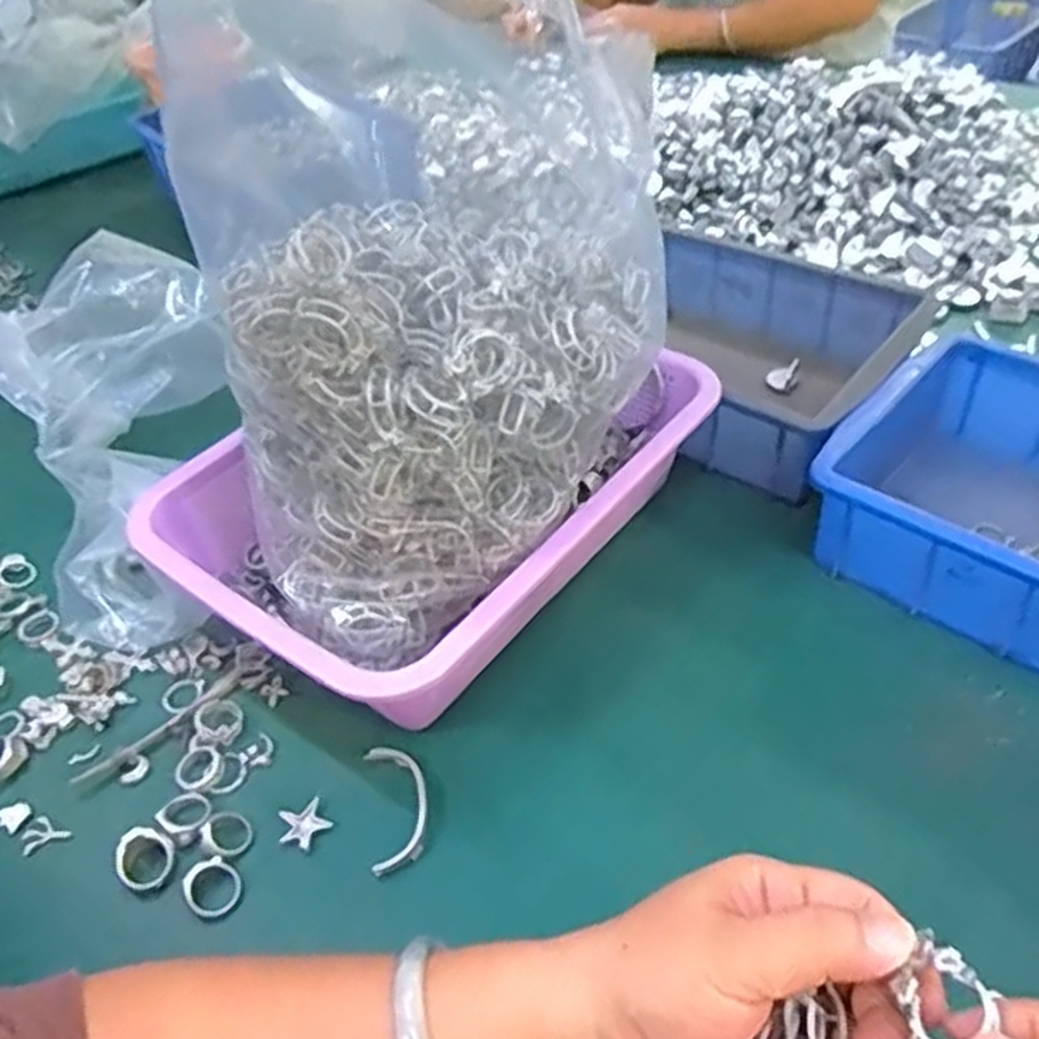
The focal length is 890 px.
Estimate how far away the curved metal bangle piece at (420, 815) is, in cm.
43.0
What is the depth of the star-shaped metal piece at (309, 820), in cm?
42.8
